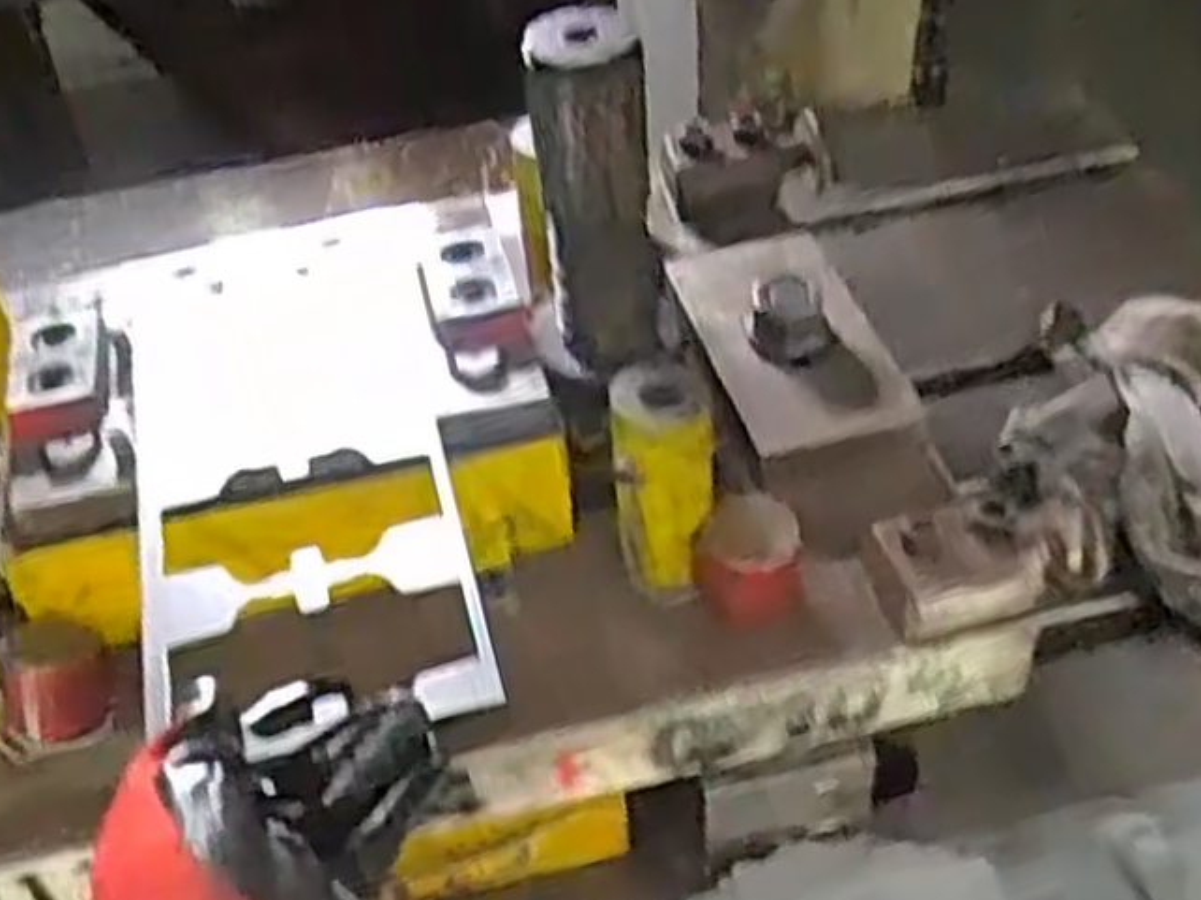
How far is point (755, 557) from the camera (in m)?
0.56
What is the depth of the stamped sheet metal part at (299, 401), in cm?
57.8
